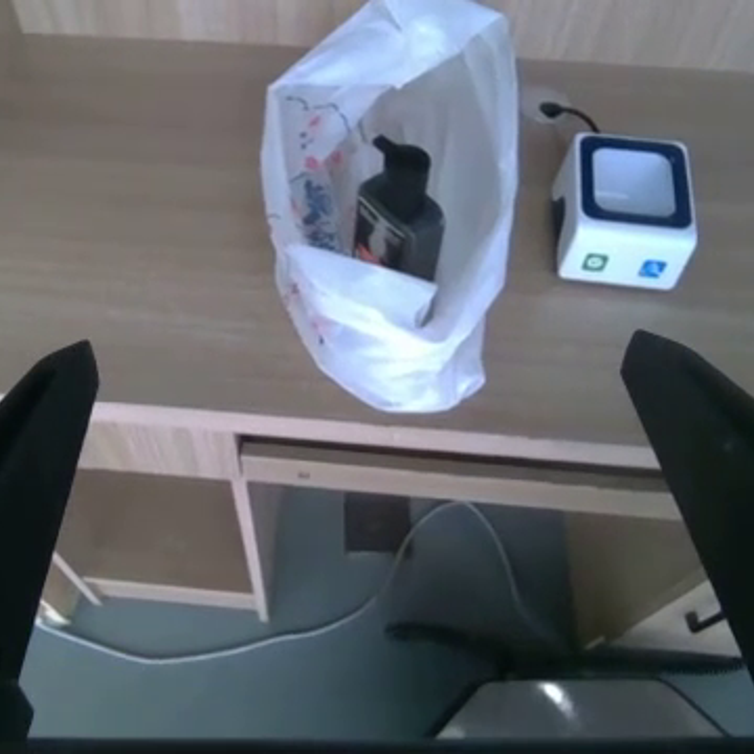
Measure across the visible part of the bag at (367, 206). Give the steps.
Actual size: about 17.9 cm
Opposite edges: (267, 206), (514, 206)
Size in pixels = 514 - 267 = 247 px
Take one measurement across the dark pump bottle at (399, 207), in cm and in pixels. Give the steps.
Actual size: about 6.2 cm
Opposite edges: (358, 199), (442, 216)
Size in pixels = sqrt((442 - 358)^2 + (216 - 199)^2) = 86 px
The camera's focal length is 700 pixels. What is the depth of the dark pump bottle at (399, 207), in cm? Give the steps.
Distance from the camera = focal length * actual size / size in pixels = 700 * 6.2 / 86 = 50.5 cm
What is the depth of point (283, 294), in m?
0.553
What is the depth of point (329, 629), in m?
1.128
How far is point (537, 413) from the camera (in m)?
0.515
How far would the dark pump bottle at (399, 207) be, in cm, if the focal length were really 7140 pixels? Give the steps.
Distance from the camera = focal length * actual size / size in pixels = 7140 * 6.2 / 86 = 514.7 cm
